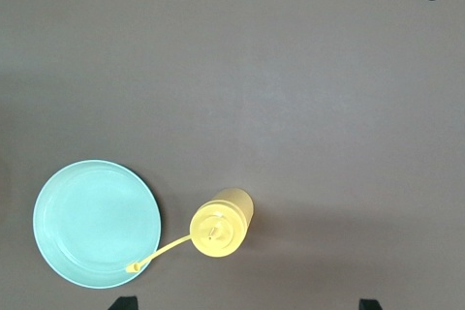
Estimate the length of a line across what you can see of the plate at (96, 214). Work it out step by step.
True size ≈ 19.4 cm
Opposite edges: (53, 268), (140, 180)
Size in pixels = √((140 − 53)² + (268 − 180)²) = 124 px
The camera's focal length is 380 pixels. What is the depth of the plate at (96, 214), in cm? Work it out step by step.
Distance = focal length × true size / size in pixels = 380 × 19.4 / 124 = 59.5 cm
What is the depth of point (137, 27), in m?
0.57
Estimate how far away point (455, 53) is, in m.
0.56
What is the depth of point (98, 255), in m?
0.59
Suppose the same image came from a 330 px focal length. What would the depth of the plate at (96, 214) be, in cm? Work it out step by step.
Distance = focal length × true size / size in pixels = 330 × 19.4 / 124 = 51.6 cm
